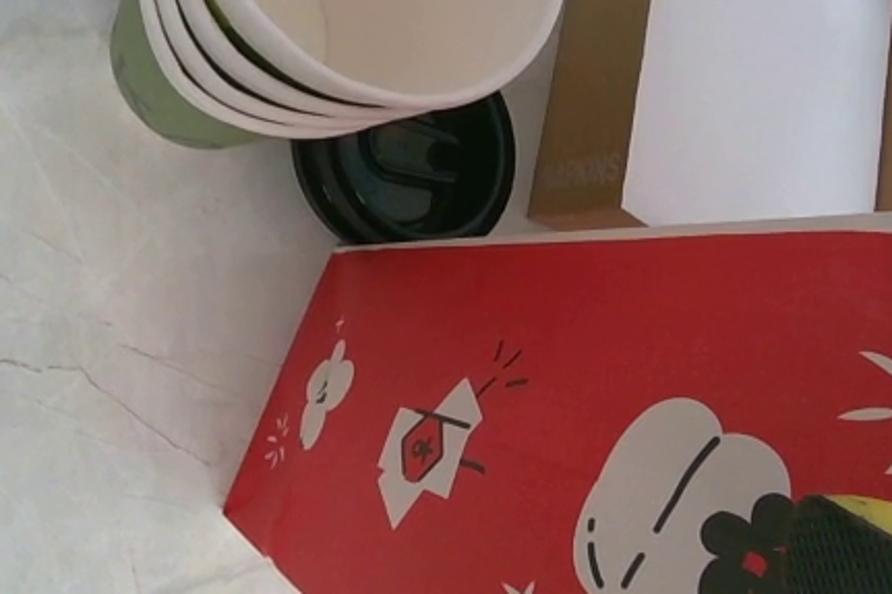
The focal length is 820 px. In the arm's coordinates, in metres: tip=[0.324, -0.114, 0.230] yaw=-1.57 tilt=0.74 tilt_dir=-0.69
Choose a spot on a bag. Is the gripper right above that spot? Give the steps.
Bag: pixel (663, 439)
Spot straight below the gripper: (70, 388)
Offset right in the image ≈ 0.079 m
Offset up in the image ≈ 0.000 m
Image right, in the arm's axes = (cos(yaw), sin(yaw)) = (cos(-1.57), sin(-1.57)) = (0.001, -1.000)
Image up, in the arm's axes = (-sin(yaw), cos(yaw)) = (1.000, 0.001)
Move = offset right × image right + offset up × image up = 0.079 × (0.001, -1.000) + 0.000 × (1.000, 0.001) = (0.000, -0.079) m
Goal = tip + move = (0.324, -0.114) + (0.000, -0.079) = (0.324, -0.193) m
Distance to move = √(0.000² + (-0.079)²) = 0.079 m
Lined up (within 0.02 m)? 0.079 ≥ 0.02, so no
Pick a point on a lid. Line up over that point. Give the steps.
Lid: pixel (404, 170)
Spot straight below the gripper: (70, 388)
Offset right in the image ≈ 0.117 m
Offset up in the image ≈ 0.079 m
Image right, in the arm's axes = (cos(yaw), sin(yaw)) = (cos(-1.57), sin(-1.57)) = (0.001, -1.000)
Image up, in the arm's axes = (-sin(yaw), cos(yaw)) = (1.000, 0.001)
Move = offset right × image right + offset up × image up = 0.117 × (0.001, -1.000) + 0.079 × (1.000, 0.001) = (0.079, -0.117) m
Goal = tip + move = (0.324, -0.114) + (0.079, -0.117) = (0.403, -0.231) m
Distance to move = √(0.079² + (-0.117)²) = 0.141 m
Lined up before the move (within 0.02 m)? 0.141 ≥ 0.02, so no
